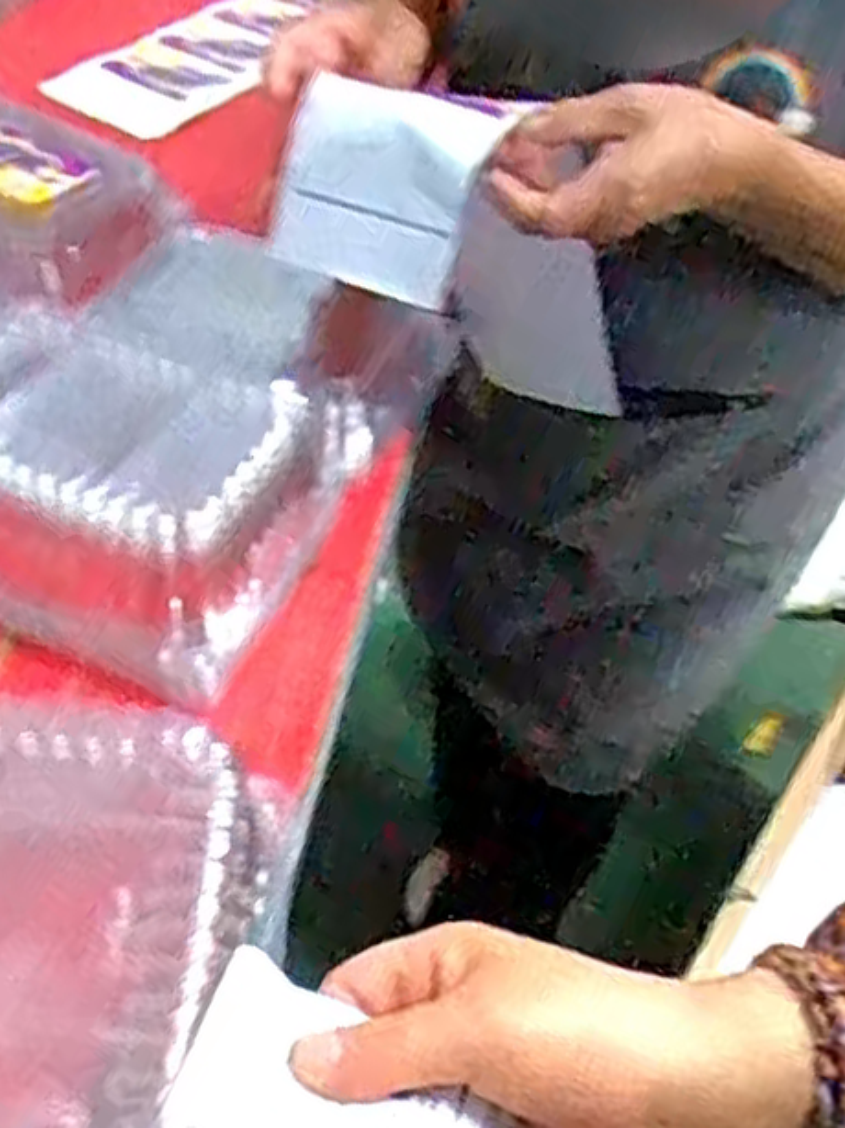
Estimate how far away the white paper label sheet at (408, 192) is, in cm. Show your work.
Opposite edges: (420, 92), (357, 288)
Actual size: about 10.7 cm
Apparent size = sqrt((420 - 357)^2 + (288 - 92)^2) = 206 px
Focal length: about 1190 px
Depth = focal length * actual size / apparent size = 1190 * 10.7 / 206 = 61.8 cm
